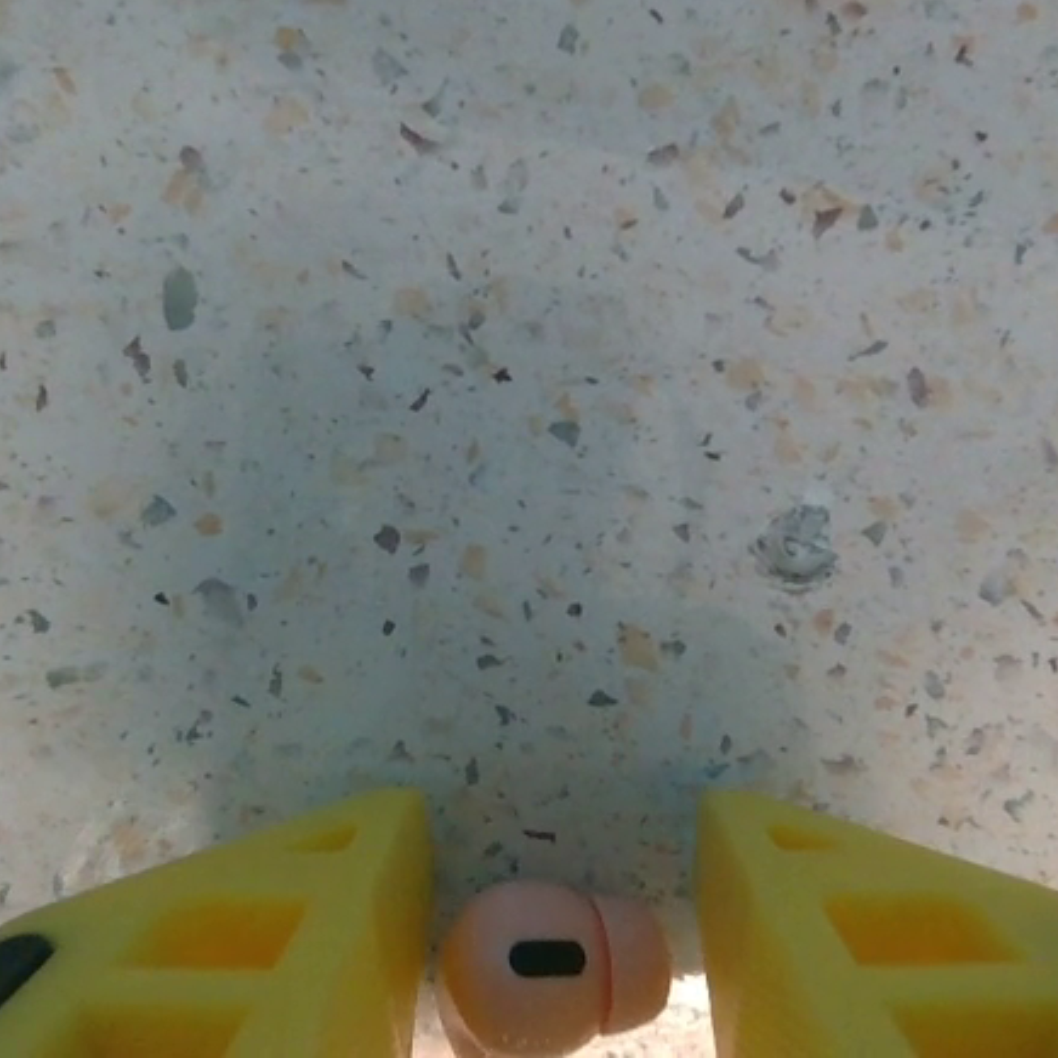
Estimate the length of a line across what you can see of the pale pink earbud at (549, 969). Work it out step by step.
Physical span: about 2.2 cm
Edges: (438, 969), (670, 969)
Span in the image = 670 - 438 = 232 px
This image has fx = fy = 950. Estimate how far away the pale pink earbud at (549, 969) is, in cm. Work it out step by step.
Distance from the camera = focal length * physical span / span in the image = 950 * 2.2 / 232 = 9.0 cm
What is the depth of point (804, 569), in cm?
9.4
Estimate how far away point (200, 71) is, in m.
0.086
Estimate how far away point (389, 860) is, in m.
0.077
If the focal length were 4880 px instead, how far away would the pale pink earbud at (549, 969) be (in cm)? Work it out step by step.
Distance from the camera = focal length * physical span / span in the image = 4880 * 2.2 / 232 = 46.3 cm
